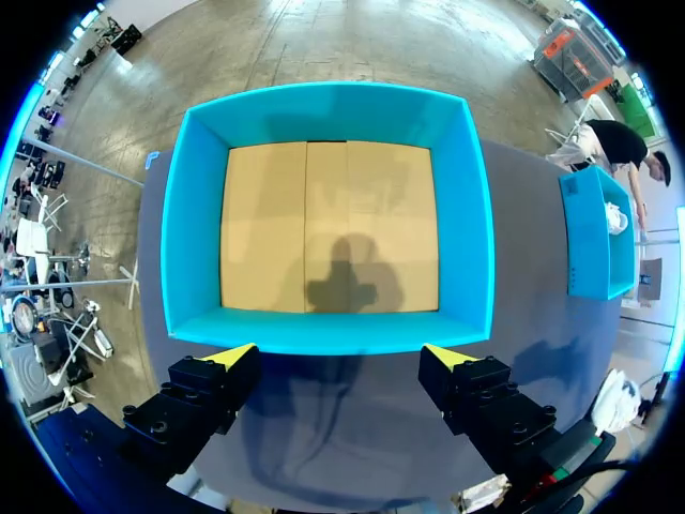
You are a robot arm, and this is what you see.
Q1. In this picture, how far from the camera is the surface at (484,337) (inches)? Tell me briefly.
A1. The surface at (484,337) sits about 8.0 inches away.

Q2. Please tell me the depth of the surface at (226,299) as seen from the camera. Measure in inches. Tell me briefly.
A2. That's 13.3 inches.

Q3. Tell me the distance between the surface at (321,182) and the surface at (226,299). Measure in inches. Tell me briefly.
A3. ~9.6 inches

